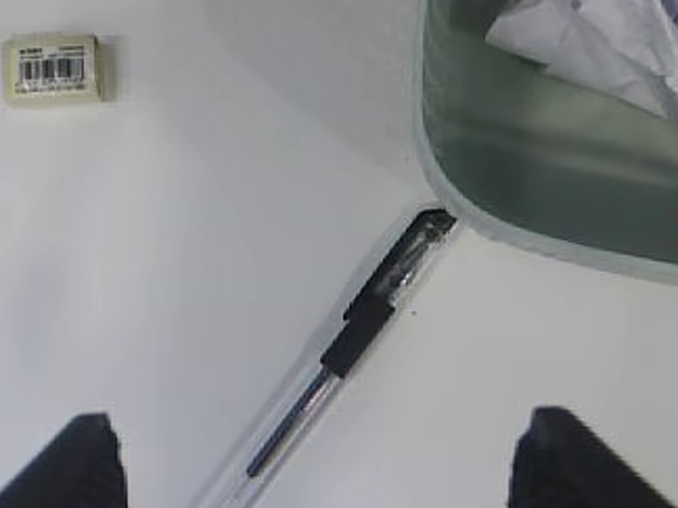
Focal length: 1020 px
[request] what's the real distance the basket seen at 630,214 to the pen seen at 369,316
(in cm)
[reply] 9.5
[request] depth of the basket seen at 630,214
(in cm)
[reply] 35.1
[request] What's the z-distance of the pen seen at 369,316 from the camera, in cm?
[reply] 34.9
